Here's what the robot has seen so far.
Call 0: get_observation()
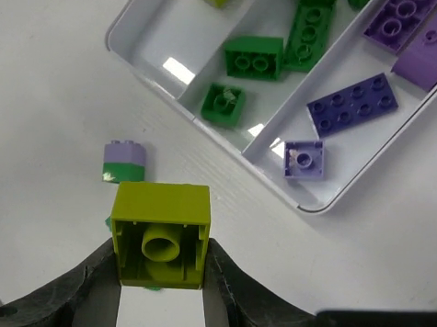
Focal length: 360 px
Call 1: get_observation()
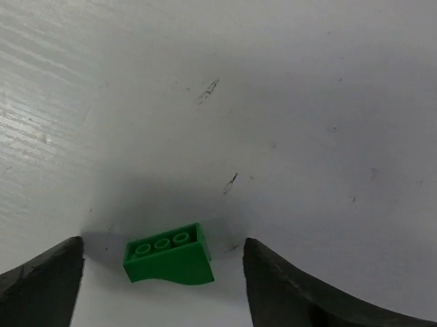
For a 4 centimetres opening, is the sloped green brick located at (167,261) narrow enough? Yep
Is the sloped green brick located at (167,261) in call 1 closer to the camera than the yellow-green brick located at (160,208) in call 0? Nope
